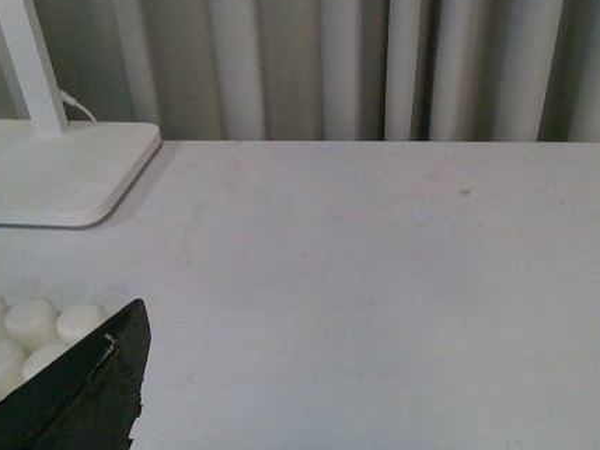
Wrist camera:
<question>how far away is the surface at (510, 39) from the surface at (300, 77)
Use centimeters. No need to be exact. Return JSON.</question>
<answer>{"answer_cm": 21}</answer>
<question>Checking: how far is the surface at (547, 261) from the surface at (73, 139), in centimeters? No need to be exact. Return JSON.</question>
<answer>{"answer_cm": 42}</answer>
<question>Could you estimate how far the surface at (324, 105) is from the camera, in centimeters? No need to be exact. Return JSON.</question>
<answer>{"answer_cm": 59}</answer>
